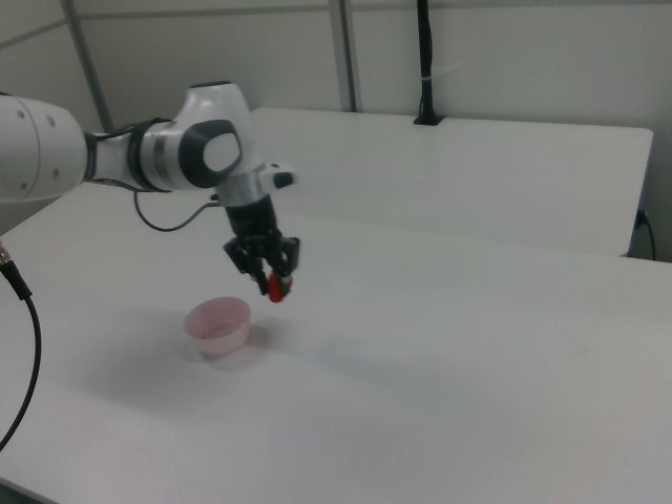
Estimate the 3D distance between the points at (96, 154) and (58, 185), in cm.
17.6
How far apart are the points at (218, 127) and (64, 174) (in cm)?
25.3
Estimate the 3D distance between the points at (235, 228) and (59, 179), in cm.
35.0
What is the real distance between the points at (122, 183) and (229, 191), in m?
0.153
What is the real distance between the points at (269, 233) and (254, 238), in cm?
3.2
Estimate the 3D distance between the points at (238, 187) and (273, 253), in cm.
13.2
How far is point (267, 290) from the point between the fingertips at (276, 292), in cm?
2.0
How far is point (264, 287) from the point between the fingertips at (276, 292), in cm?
2.3
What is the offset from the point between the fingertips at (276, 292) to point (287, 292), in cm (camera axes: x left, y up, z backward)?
-1.9, 0.1, 2.1
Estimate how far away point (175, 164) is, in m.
0.848
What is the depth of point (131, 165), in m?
0.891
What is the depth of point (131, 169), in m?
0.895
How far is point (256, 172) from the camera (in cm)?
95.9
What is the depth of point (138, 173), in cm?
89.3
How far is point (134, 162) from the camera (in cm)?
88.6
